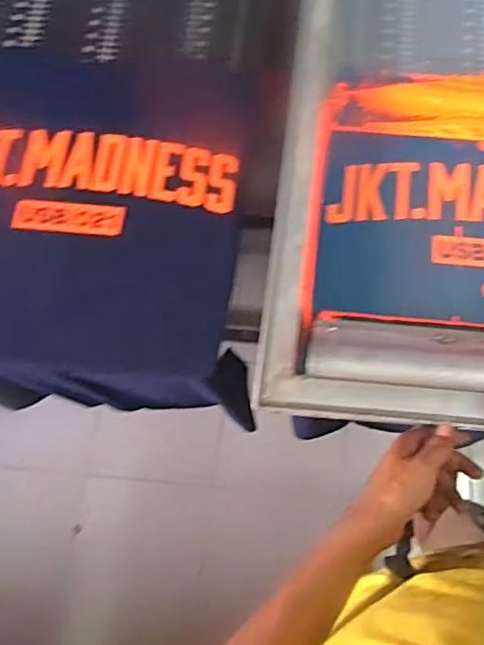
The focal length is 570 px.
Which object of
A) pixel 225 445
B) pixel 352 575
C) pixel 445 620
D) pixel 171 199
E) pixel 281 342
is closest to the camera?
pixel 445 620

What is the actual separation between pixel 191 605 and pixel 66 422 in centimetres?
50.1

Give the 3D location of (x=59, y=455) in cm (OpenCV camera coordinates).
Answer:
(-41.3, 30.5, 141.8)

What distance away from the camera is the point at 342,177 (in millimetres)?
627

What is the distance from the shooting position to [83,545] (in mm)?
1364

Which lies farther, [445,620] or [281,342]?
[281,342]

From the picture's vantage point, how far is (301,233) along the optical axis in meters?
0.590

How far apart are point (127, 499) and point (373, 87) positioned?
107.4 centimetres

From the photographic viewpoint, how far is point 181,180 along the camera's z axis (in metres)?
0.654

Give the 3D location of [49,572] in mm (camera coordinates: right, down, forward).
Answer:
(-412, 546, 1359)

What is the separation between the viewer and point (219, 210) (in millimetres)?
643

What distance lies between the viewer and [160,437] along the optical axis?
1.381 m

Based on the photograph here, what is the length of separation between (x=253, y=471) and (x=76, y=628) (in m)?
0.487

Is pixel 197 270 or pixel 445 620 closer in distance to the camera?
pixel 445 620

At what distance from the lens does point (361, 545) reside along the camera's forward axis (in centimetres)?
45.6

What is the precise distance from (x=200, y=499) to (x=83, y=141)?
0.892m

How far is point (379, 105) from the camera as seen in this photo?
63.9 centimetres

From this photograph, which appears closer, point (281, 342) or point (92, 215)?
point (281, 342)

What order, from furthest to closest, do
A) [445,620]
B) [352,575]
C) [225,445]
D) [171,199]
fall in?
[225,445] > [171,199] > [352,575] > [445,620]

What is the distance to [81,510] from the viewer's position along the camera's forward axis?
4.552 feet

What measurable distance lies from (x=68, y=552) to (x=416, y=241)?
1.123 metres

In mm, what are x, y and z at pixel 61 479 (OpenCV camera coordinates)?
(-405, 357, 1408)

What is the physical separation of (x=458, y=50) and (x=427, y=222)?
23.3 centimetres
